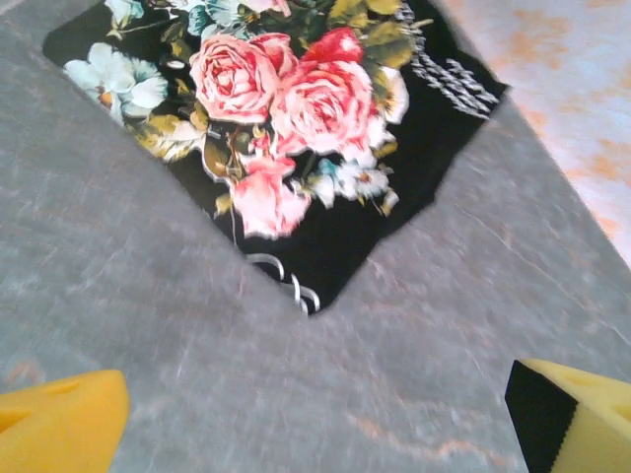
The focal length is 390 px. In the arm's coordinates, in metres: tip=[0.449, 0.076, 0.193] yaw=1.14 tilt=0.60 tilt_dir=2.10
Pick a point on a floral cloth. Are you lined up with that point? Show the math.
Floral cloth: pixel (312, 120)
Going straight down, the gripper lands at: (218, 296)
Gap right in the image ≈ 0.059 m
Gap up in the image ≈ 0.119 m
Image right, in the arm's axes = (cos(yaw), sin(yaw)) = (cos(1.14), sin(1.14)) = (0.418, 0.909)
Image up, in the arm's axes = (-sin(yaw), cos(yaw)) = (-0.909, 0.418)
Move = gap right · image right + gap up · image up = 0.059 · (0.418, 0.909) + 0.119 · (-0.909, 0.418) = (-0.084, 0.103) m
New position = tip + move = (0.449, 0.076) + (-0.084, 0.103) = (0.365, 0.179) m
Distance to move = √((-0.084)² + 0.103²) = 0.133 m
Lined up (within 0.02 m)? 0.133 ≥ 0.02, so no
